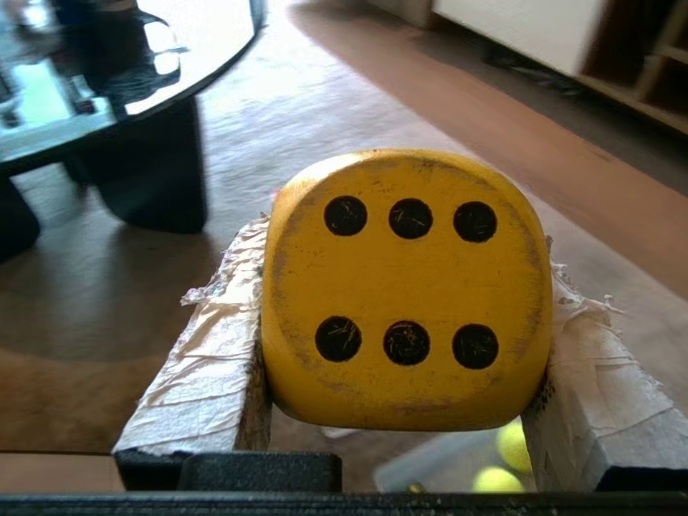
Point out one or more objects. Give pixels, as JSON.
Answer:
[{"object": "clear box", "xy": [434, 458]}, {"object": "yellow die", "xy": [405, 287]}]

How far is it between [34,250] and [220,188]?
0.424 meters

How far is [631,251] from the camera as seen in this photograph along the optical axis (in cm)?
100.8

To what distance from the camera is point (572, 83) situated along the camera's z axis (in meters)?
1.461

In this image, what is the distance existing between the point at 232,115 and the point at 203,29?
0.644 metres

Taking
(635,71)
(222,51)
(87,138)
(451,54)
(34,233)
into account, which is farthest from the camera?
(451,54)

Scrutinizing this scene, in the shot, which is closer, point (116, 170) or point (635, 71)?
point (116, 170)

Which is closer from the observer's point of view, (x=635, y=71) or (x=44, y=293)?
(x=44, y=293)

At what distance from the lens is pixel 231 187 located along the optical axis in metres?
1.149

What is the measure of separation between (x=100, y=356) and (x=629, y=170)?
1.313 m

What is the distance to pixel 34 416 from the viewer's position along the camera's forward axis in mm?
762

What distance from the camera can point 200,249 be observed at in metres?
1.009

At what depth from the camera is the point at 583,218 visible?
3.526 ft

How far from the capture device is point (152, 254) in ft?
3.277

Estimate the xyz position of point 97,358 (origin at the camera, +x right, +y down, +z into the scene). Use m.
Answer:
(-0.447, 0.183, 0.831)

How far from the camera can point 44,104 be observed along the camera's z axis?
1.898 ft

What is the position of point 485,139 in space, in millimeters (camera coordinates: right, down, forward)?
(398, -335, 1294)

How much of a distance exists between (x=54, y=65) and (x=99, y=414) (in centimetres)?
54.6
